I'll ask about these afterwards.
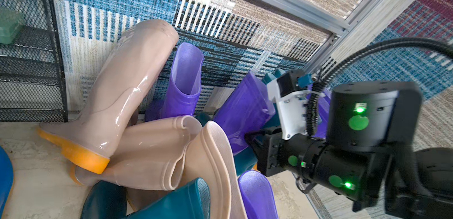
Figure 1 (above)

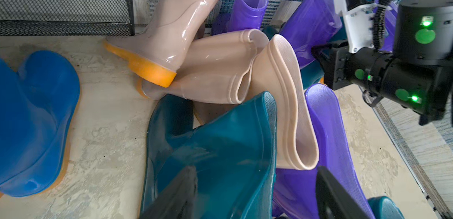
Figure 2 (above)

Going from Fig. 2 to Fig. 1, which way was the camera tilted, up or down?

up

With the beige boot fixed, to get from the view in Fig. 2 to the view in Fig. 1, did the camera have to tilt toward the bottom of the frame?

no

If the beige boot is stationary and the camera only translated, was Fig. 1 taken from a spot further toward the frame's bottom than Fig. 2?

no

